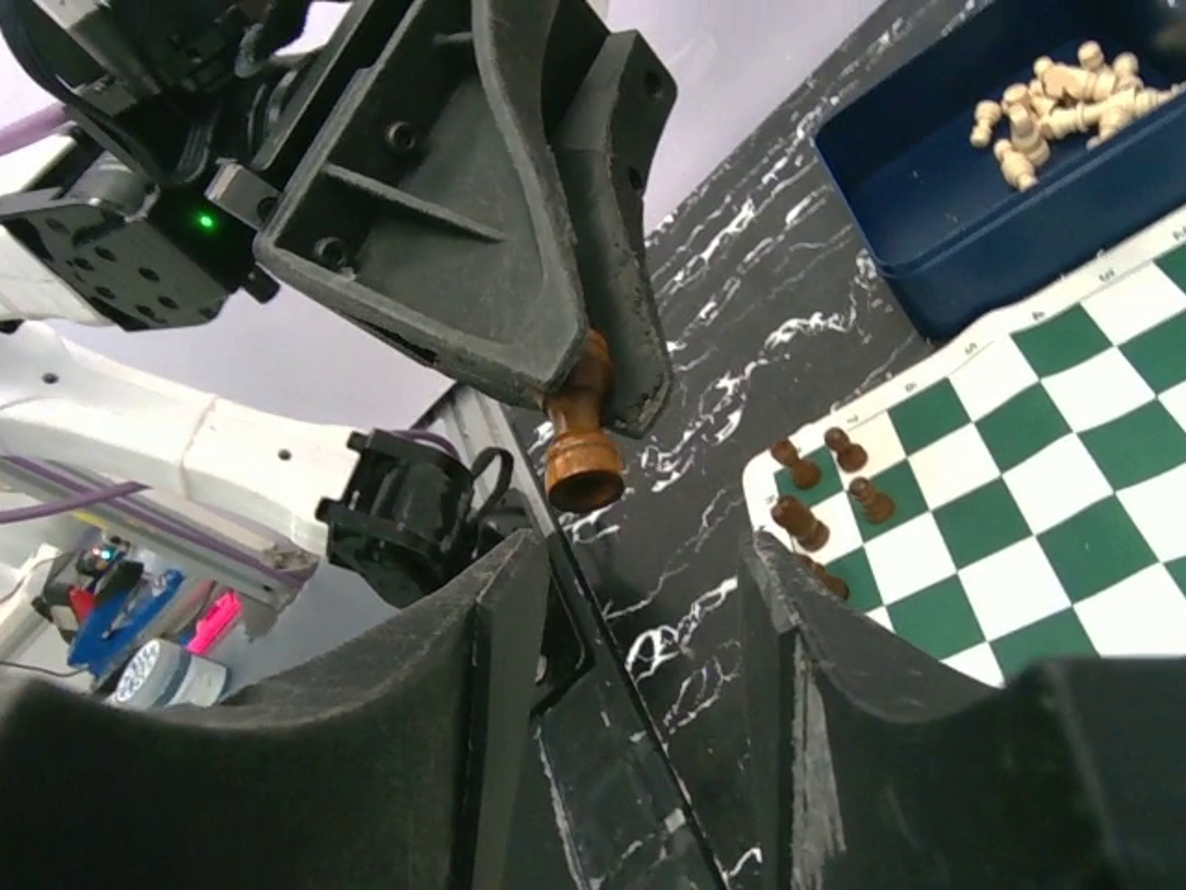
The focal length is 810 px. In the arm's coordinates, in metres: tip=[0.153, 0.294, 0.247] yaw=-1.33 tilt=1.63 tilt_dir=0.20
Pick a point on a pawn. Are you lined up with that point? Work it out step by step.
Pawn: pixel (582, 453)
Where the gripper would land, going straight down: (637, 548)
Gap right in the picture ≈ 0.009 m, after correcting for the viewing angle (in raw pixels, the point is left of the landing spot)
Gap up in the picture ≈ 0.000 m
Picture right, in the arm's axes = (cos(yaw), sin(yaw)) = (cos(-1.33), sin(-1.33)) = (0.238, -0.971)
Picture up, in the arm's axes = (-sin(yaw), cos(yaw)) = (0.971, 0.238)
Move = gap right × picture right + gap up × picture up = 0.009 × (0.238, -0.971) + 0.000 × (0.971, 0.238) = (0.002, -0.009) m
Goal = tip + move = (0.153, 0.294) + (0.002, -0.009) = (0.155, 0.285) m
Length of the move = √(0.002² + (-0.009)²) = 0.009 m
Lined up (within 0.02 m)? 0.009 < 0.02, so yes
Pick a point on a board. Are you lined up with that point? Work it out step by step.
Board: pixel (1166, 455)
Where the gripper would land, going straight down: (637, 548)
Gap right in the picture ≈ 0.099 m
Gap up in the picture ≈ 0.137 m
Picture right, in the arm's axes = (cos(yaw), sin(yaw)) = (cos(-1.33), sin(-1.33)) = (0.238, -0.971)
Picture up, in the arm's axes = (-sin(yaw), cos(yaw)) = (0.971, 0.238)
Move = gap right × picture right + gap up × picture up = 0.099 × (0.238, -0.971) + 0.137 × (0.971, 0.238) = (0.157, -0.064) m
Goal = tip + move = (0.153, 0.294) + (0.157, -0.064) = (0.310, 0.230) m
Length of the move = √(0.157² + (-0.064)²) = 0.170 m
Lined up (within 0.02 m)? 0.170 ≥ 0.02, so no
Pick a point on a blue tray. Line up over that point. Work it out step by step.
Blue tray: pixel (970, 240)
Where the gripper would land, going straight down: (637, 548)
Gap right in the picture ≈ 0.069 m
Gap up in the picture ≈ 0.262 m
Picture right, in the arm's axes = (cos(yaw), sin(yaw)) = (cos(-1.33), sin(-1.33)) = (0.238, -0.971)
Picture up, in the arm's axes = (-sin(yaw), cos(yaw)) = (0.971, 0.238)
Move = gap right × picture right + gap up × picture up = 0.069 × (0.238, -0.971) + 0.262 × (0.971, 0.238) = (0.271, -0.005) m
Goal = tip + move = (0.153, 0.294) + (0.271, -0.005) = (0.424, 0.289) m
Length of the move = √(0.271² + (-0.005)²) = 0.271 m
Lined up before moving (within 0.02 m)? 0.271 ≥ 0.02, so no
